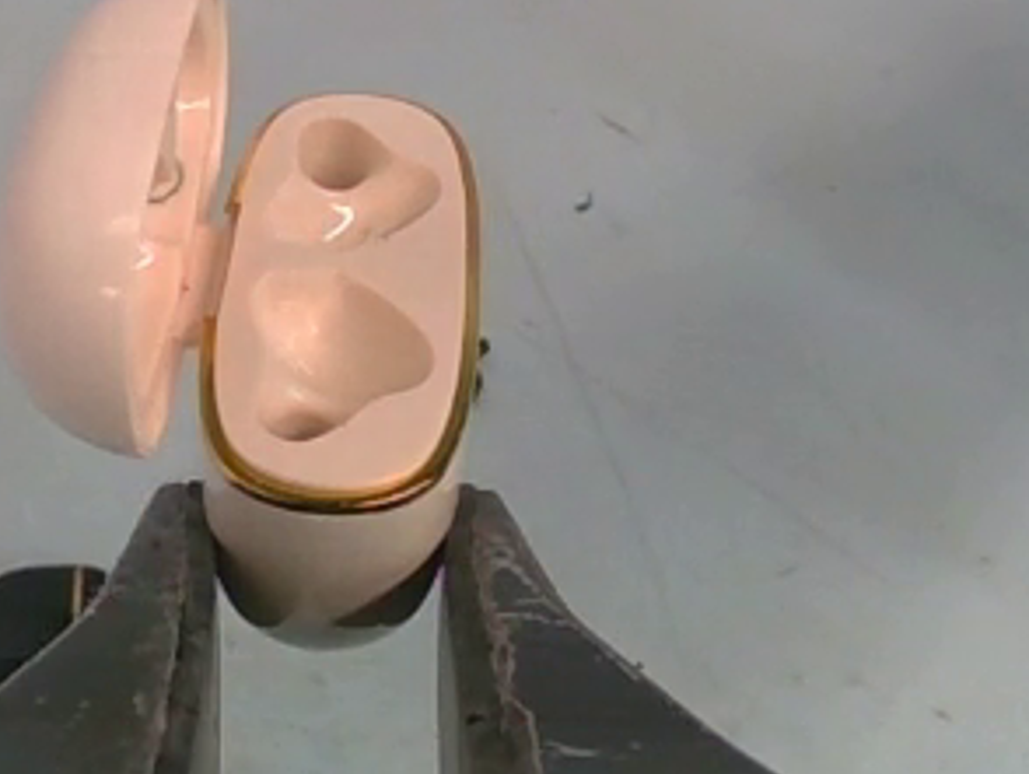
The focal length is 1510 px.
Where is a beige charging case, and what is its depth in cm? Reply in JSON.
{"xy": [316, 288], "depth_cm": 12.9}
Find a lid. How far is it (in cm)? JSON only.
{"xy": [131, 113], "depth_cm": 12.1}
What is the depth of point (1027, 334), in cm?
52.7
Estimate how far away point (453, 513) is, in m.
0.131
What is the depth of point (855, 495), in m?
0.474
